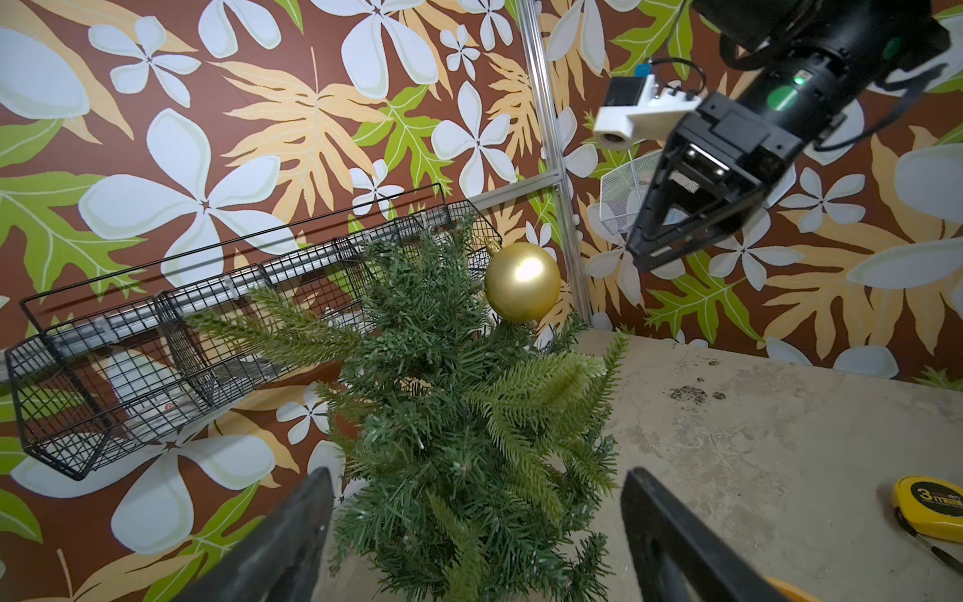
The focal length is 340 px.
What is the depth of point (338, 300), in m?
0.582
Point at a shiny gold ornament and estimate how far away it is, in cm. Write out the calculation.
Pixel: (522, 281)
Edge pixels: (484, 283), (560, 283)
Size in pixels = 560 - 484 = 76 px
Actual size ≈ 5.5 cm
Distance = focal length × actual size / size in pixels = 340 × 5.5 / 76 = 24.6 cm
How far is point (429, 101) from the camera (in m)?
0.656
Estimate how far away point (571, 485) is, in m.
0.247
